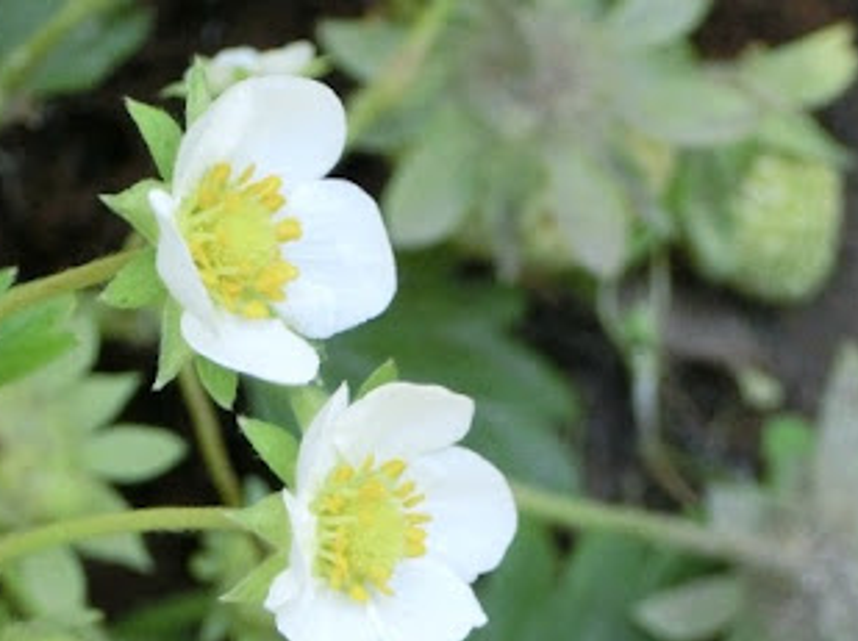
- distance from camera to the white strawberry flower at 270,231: 22.1 centimetres
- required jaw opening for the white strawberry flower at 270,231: 2.1 centimetres
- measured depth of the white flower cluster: 21.7 centimetres
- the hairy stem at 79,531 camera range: 22.3 centimetres
